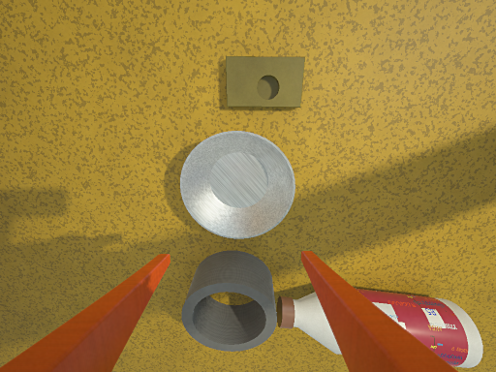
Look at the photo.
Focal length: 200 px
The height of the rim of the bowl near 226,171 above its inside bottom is 2.3 centimetres.
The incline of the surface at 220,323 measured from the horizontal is 90°.
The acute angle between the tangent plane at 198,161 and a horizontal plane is 50°.
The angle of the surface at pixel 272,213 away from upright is 40°.
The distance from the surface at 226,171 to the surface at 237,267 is 10.0 centimetres.
